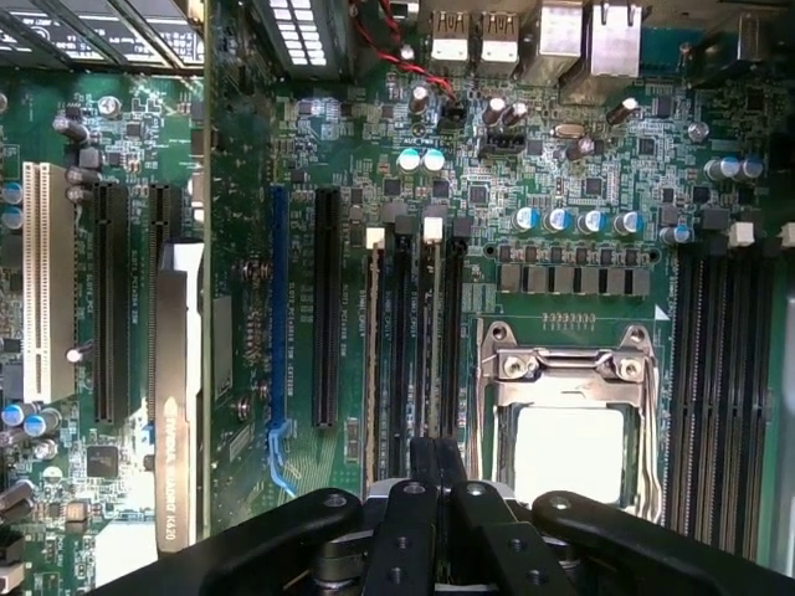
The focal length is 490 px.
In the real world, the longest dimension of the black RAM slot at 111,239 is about 0.088 m.
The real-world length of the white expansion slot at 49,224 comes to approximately 0.085 m.
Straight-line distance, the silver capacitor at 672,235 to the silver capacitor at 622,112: 0.051 m.
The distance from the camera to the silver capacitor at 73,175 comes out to 0.173 m.
